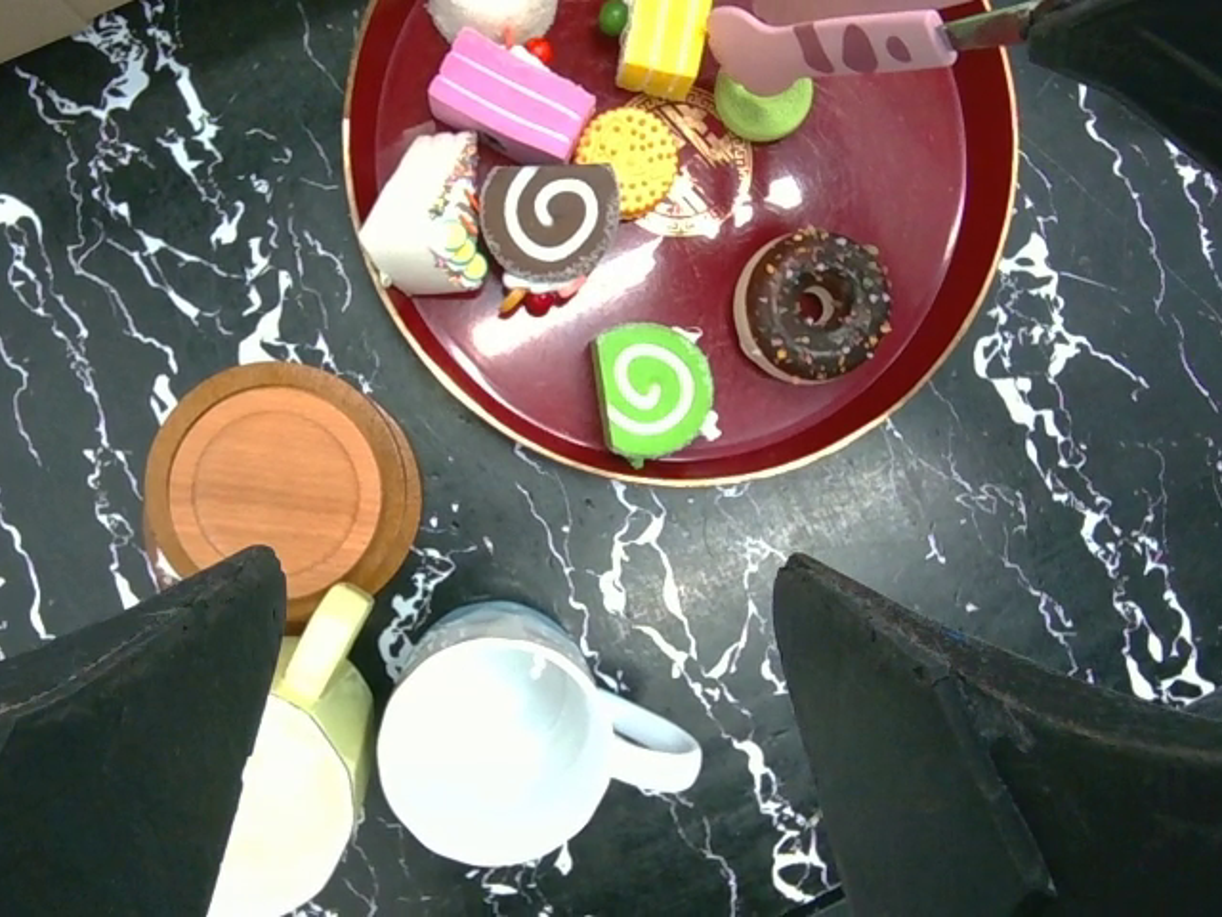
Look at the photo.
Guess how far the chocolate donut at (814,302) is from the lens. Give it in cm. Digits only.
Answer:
37.4
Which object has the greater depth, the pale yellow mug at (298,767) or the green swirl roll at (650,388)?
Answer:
green swirl roll
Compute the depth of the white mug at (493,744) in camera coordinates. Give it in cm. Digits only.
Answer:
31.9
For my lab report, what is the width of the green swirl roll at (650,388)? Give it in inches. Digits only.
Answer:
2.0
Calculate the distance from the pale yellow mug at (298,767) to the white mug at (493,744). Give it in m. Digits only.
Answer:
0.076
